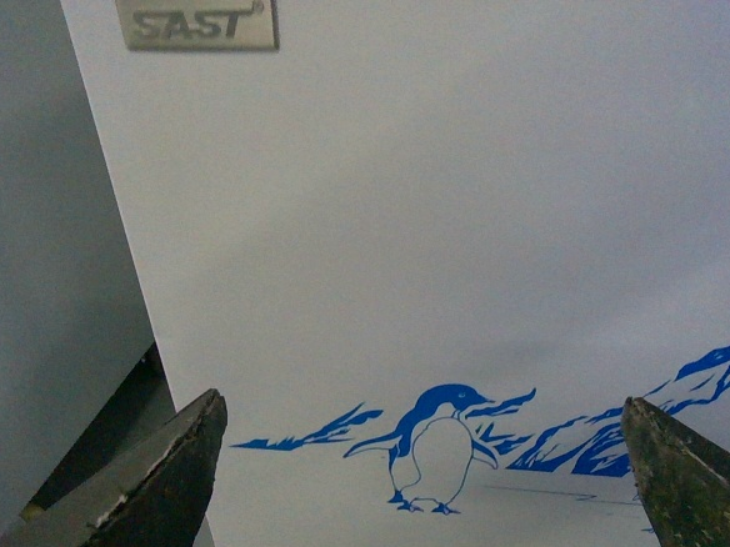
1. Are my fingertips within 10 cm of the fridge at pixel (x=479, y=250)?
no
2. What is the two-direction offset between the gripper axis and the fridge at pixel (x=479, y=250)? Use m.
right: 0.044 m, down: 0.034 m
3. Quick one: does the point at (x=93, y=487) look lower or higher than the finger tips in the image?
lower
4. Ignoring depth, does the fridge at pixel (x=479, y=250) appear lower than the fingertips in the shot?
no
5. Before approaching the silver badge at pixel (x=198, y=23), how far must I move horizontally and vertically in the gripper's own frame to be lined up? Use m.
left: 0.087 m, up: 0.069 m
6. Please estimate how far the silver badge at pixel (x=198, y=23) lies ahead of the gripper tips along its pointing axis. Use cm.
16.9 cm
